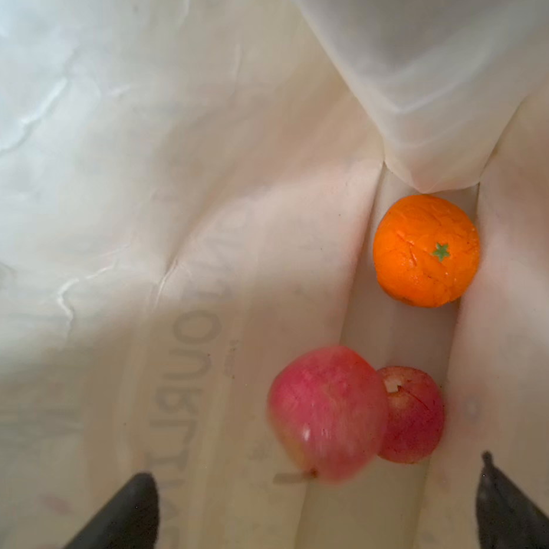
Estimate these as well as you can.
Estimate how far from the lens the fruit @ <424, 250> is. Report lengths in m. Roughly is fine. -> 0.23
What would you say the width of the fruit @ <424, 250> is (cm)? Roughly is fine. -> 6
